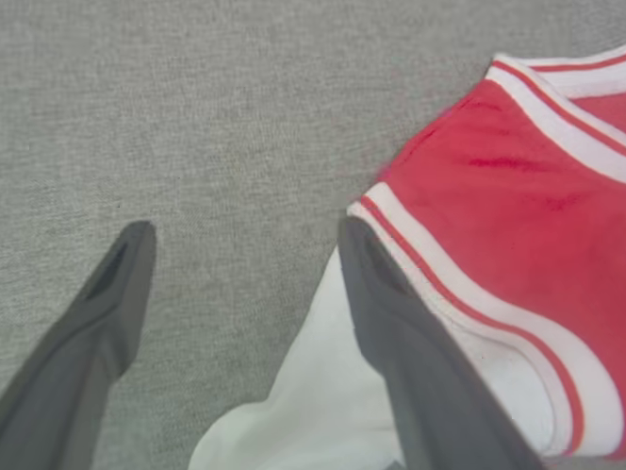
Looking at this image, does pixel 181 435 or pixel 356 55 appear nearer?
pixel 181 435

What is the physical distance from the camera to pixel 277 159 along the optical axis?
0.587 ft

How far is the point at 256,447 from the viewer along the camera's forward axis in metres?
0.15

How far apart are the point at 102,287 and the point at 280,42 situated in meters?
0.14

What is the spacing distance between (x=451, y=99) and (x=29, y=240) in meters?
0.18

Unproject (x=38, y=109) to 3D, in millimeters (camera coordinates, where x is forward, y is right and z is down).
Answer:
(165, -106, -48)

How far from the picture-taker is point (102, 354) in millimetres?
79

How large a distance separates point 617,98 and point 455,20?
80 millimetres

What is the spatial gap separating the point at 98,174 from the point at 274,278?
76 millimetres

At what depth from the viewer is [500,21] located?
216mm

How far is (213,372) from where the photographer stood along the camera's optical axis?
0.16 m

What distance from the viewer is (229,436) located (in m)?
0.15

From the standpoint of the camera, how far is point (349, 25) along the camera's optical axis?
7.85 inches

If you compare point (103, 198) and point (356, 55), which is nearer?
point (103, 198)

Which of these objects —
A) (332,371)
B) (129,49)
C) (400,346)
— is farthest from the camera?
(129,49)

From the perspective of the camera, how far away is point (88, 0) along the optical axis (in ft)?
0.59

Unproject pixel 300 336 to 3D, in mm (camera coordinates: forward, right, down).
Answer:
(164, -5, 35)
